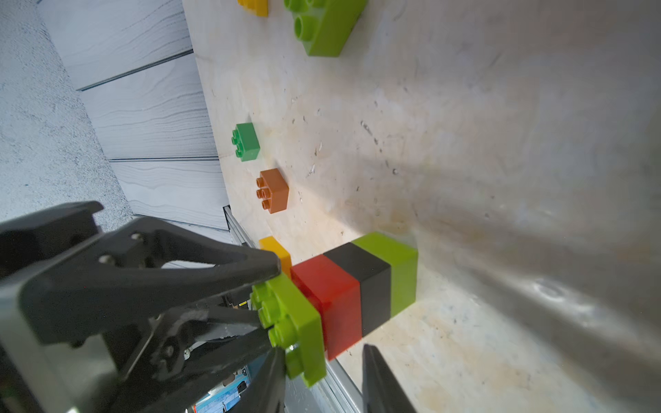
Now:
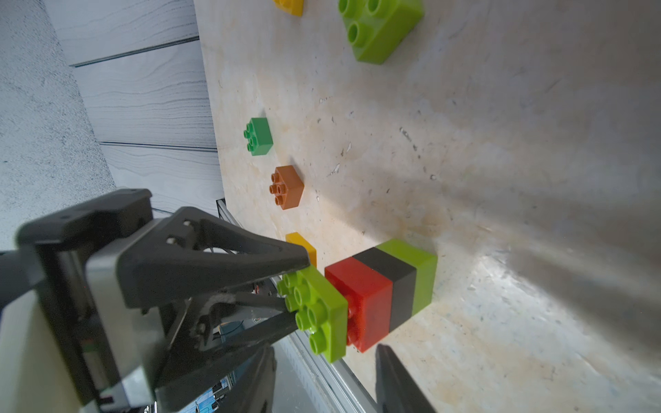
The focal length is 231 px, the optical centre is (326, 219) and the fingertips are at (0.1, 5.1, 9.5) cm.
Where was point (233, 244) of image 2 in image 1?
[196, 255]
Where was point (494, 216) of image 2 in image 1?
[455, 210]
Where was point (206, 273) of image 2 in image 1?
[143, 294]
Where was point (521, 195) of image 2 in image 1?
[478, 185]
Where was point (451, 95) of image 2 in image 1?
[402, 81]
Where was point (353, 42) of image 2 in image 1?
[300, 36]
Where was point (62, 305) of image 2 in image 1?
out of view
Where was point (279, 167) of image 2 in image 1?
[263, 171]
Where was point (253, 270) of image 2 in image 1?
[203, 285]
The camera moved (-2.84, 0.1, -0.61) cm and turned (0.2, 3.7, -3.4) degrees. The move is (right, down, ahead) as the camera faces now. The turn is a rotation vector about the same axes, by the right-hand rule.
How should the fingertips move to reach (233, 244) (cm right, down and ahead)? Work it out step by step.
Same point in image 1: (196, 255)
Lens distortion: small
Corrected for the turn = (196, 255) rotated by (-0.2, -3.7, 3.4) degrees = (173, 249)
Parallax in x = 173 - 233 = -60 px
Pixels from centre = 173 - 326 = -153 px
Depth = (focal length * move right - pixels from centre * move ahead) / parallax = (231 * (-2.84) - (-153) * (-0.61)) / (-60) = (-656.04 - 93.33) / (-60) = -749.37 / (-60) = 12.5 cm
Right of the camera = (x - centre x) * depth / focal length = (233 - 326) * 12.5 / 231 = -5.0 cm
Down from the camera = (y - centre y) * depth / focal length = (244 - 219) * 12.5 / 231 = 1.4 cm
Offset = (right, down, depth) - fingertips = (-5.0, 1.4, 12.5) - (0.1, 5.1, 9.5) = (-5.1, -3.7, 3.0) cm
Between the fingers? no
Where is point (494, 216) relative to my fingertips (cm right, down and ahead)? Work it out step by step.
Same point in image 1: (455, 210)
Lens distortion: small
Corrected for the turn = (455, 210) rotated by (-0.2, -3.7, 3.4) degrees = (436, 218)
Parallax in x = 436 - 494 = -58 px
Pixels from centre = 436 - 326 = 110 px
Depth = (focal length * move right - pixels from centre * move ahead) / parallax = (231 * (-2.84) - 110 * (-0.61)) / (-58) = (-656.04 - (-67.1)) / (-58) = -588.94 / (-58) = 10.2 cm
Right of the camera = (x - centre x) * depth / focal length = (494 - 326) * 10.2 / 231 = 7.4 cm
Down from the camera = (y - centre y) * depth / focal length = (216 - 219) * 10.2 / 231 = -0.1 cm
Offset = (right, down, depth) - fingertips = (7.4, -0.1, 10.2) - (0.1, 5.1, 9.5) = (7.3, -5.2, 0.7) cm
Between the fingers? no
